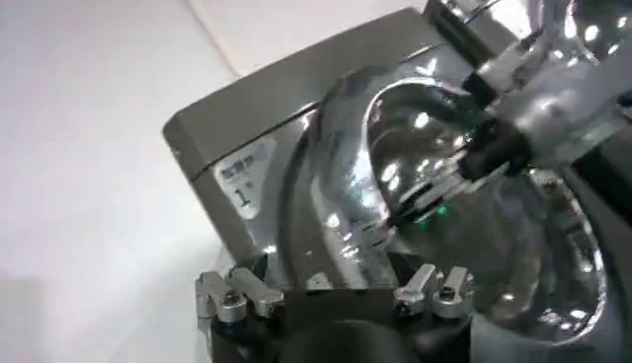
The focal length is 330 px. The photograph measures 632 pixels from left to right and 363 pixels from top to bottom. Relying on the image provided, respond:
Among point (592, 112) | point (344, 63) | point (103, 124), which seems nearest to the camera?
point (592, 112)

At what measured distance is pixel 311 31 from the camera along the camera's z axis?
1635mm

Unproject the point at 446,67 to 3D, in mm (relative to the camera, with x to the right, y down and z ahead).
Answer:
(316, -272, 770)

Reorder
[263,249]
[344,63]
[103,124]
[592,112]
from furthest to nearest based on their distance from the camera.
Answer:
1. [103,124]
2. [344,63]
3. [263,249]
4. [592,112]

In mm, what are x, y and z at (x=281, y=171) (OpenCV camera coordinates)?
(-56, -19, 577)

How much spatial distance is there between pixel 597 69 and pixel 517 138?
11.4 centimetres

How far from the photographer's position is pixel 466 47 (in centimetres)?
80.3

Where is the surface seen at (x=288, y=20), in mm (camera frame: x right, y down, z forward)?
(-127, -824, 1652)

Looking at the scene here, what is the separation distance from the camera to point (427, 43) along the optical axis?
79.1 cm

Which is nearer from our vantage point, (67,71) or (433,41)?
(433,41)

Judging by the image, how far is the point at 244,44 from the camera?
158.1 cm

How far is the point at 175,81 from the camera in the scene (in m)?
1.463

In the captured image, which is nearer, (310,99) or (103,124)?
(310,99)

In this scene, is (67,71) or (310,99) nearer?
(310,99)

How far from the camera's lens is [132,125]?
4.458 feet

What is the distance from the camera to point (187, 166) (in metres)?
0.576

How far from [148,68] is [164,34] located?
212 mm

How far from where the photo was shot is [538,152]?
0.353 m

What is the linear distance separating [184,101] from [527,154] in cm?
138.8

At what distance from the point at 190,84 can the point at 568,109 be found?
144.4 cm

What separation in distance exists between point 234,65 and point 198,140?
1.078m

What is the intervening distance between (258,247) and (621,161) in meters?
0.749

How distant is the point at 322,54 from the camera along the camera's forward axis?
71.7 cm
